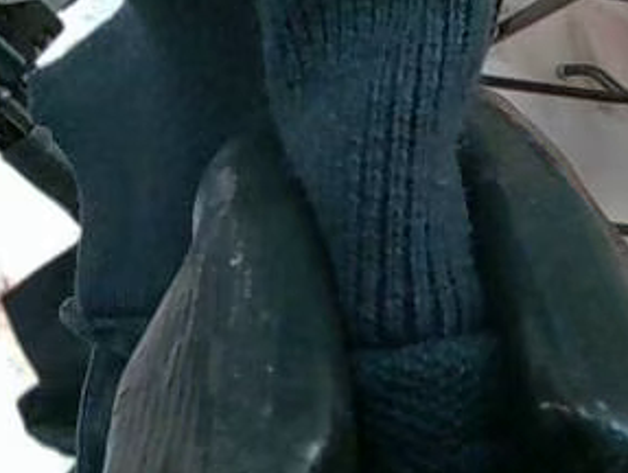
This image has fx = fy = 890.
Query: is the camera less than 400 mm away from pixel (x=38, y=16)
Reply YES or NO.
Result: YES.
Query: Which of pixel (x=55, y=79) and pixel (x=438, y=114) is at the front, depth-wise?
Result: Pixel (x=438, y=114).
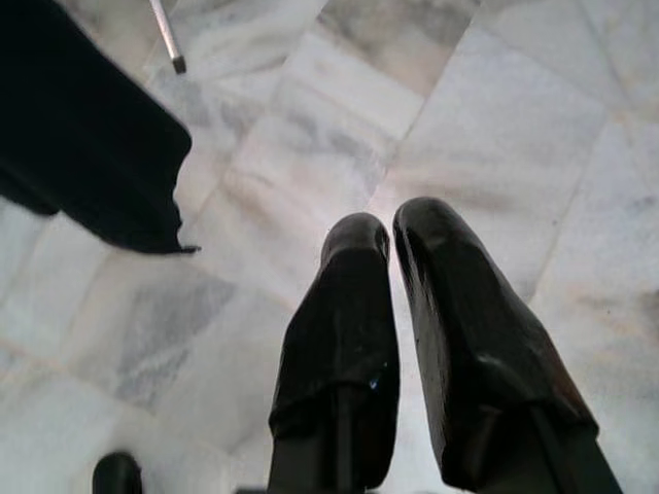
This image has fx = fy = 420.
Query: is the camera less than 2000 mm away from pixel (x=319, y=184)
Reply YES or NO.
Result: YES.
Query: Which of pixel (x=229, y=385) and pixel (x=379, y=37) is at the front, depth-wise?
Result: Pixel (x=229, y=385).
